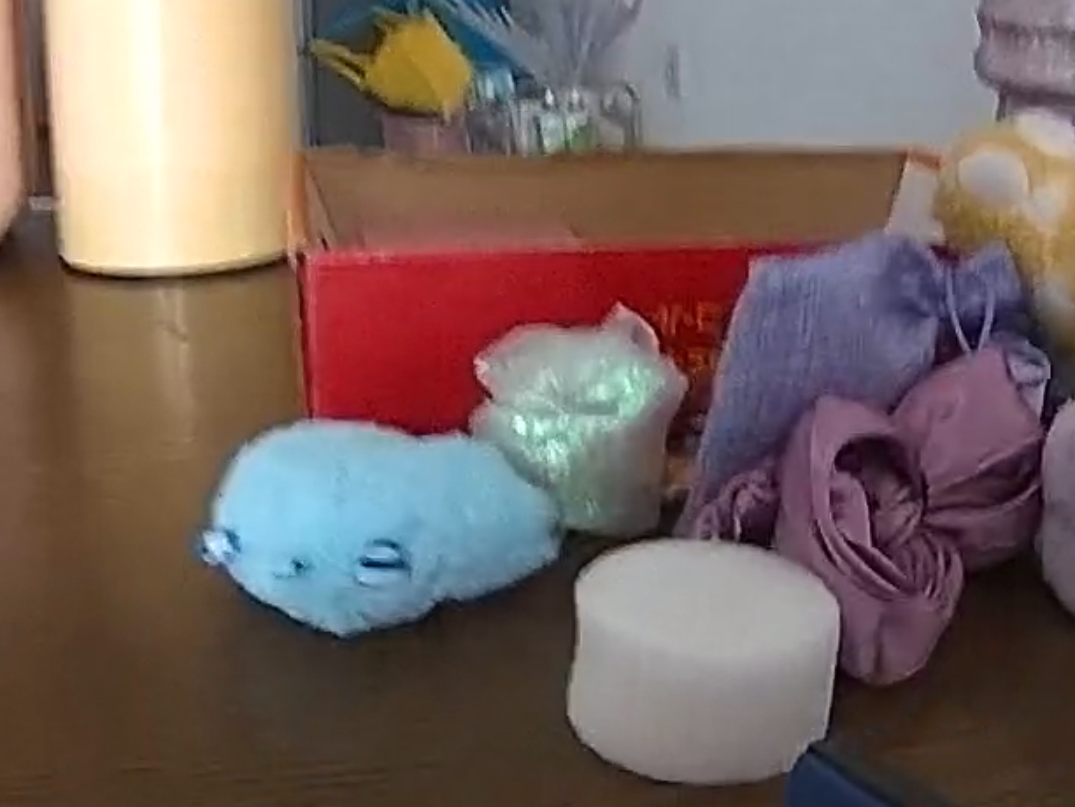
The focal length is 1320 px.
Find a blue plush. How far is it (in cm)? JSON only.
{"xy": [372, 530], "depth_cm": 32.0}
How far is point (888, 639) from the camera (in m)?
0.292
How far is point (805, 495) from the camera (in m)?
0.304
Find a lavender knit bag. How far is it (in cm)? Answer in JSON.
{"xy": [846, 328], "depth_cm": 33.3}
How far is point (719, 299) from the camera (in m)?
0.436
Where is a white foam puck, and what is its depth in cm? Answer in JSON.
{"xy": [705, 662], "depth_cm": 26.1}
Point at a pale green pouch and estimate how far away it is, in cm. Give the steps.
Position in the image: (583, 416)
Edges: (483, 395), (668, 435)
Size in the image = √((668 - 483)² + (435 - 395)²) = 189 px
Real size ≈ 5.4 cm
Distance = focal length · real size / size in the image = 1320 · 5.4 / 189 = 37.7 cm
